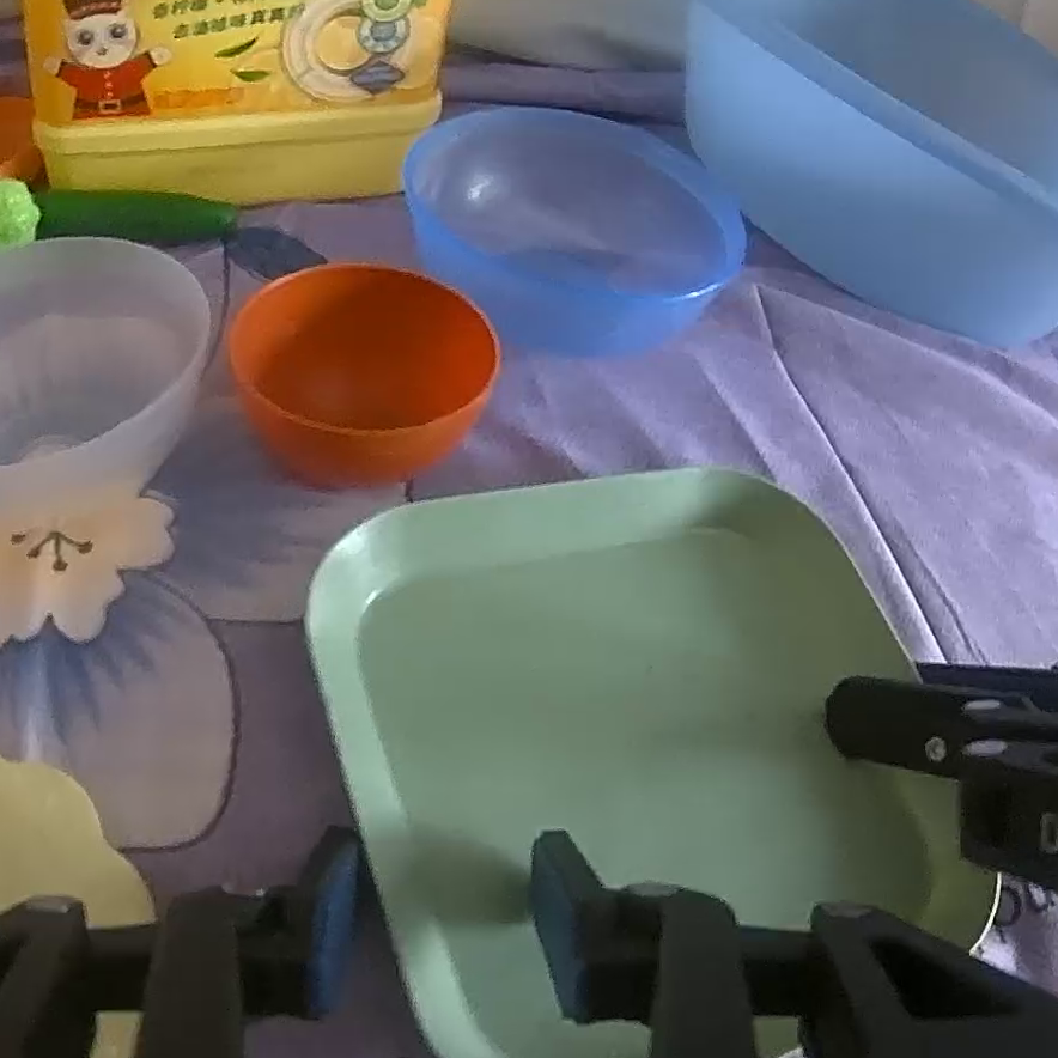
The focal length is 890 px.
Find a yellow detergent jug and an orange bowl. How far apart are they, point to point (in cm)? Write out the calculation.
Yellow detergent jug: at (237, 26), depth ≈ 23.1 cm
Orange bowl: at (365, 368), depth ≈ 23.0 cm
Offset across the image ≈ 13.1 cm
Depth offset = 23.1 − 23.0 = 0.1 cm
Total distance = √(offset across the image² + depth offset²) = √(13.1² + 0.1²) = 13.1 cm
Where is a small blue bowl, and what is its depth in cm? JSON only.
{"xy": [572, 224], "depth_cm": 29.2}
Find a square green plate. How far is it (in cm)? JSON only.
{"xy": [626, 697], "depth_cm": 20.1}
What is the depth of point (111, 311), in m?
0.222
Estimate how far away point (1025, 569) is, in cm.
24.4
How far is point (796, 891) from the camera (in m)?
0.172
